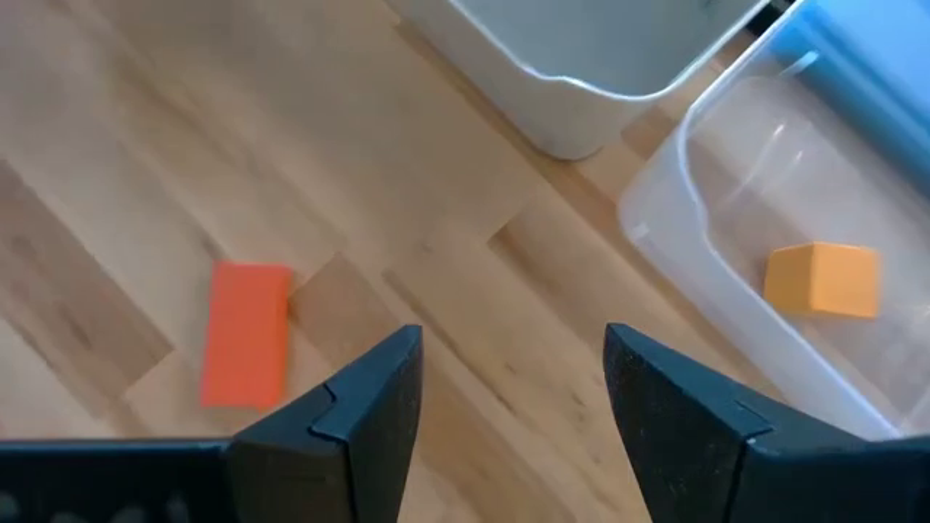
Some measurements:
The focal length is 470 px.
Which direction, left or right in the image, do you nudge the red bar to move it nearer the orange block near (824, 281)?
right

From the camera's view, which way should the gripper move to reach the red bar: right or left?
left

